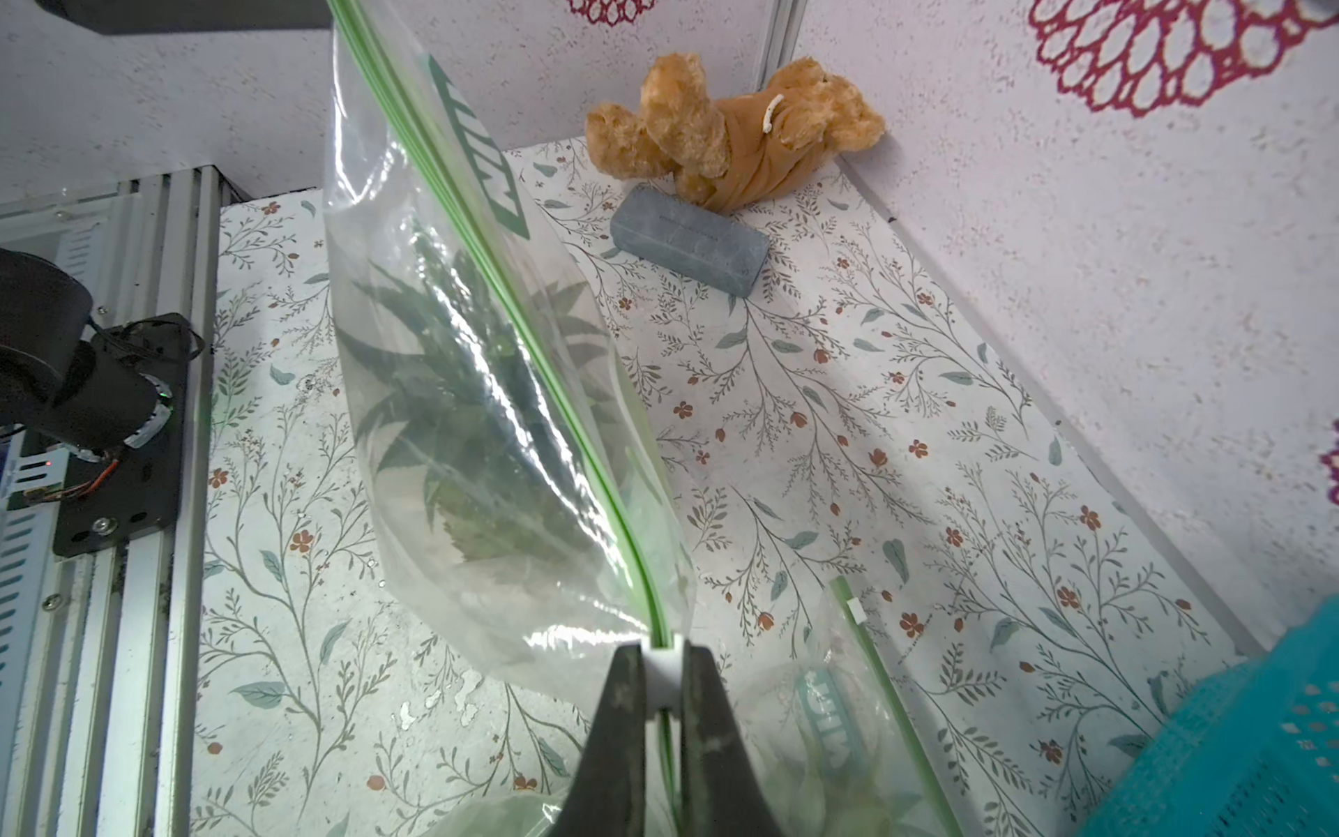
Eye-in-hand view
Query: If a depth image from this camera shows near things brighter, would the grey block at pixel (681, 236) appear darker than the green zip strip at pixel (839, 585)?
Result: yes
Query: If the rule is 'grab the grey block at pixel (681, 236) unless it is closer to the camera than the green zip strip', should the grey block at pixel (681, 236) be grabbed?
Result: yes
